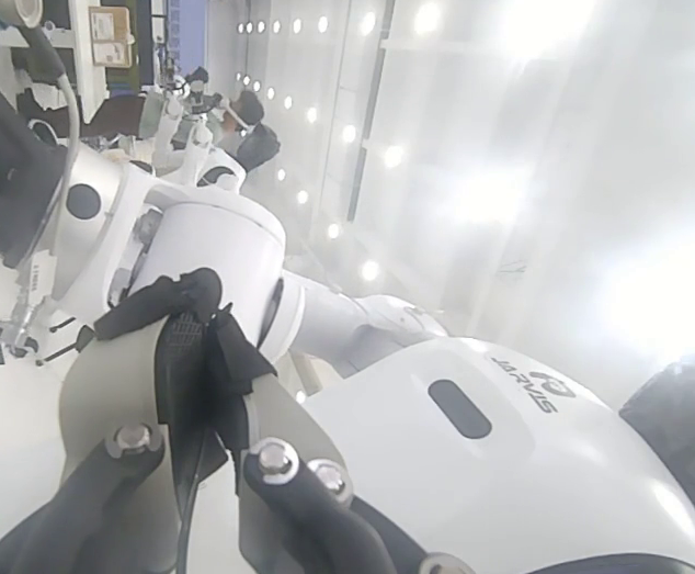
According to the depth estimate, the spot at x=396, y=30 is 568 cm from the camera.
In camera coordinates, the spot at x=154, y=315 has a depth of 12 cm.
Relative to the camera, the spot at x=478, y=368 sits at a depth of 46 cm.
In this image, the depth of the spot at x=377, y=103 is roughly 589 cm.
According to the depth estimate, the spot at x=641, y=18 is 396 cm from the camera.
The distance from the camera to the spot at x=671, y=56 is 382 cm.
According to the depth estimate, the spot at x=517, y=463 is 39 cm from the camera.
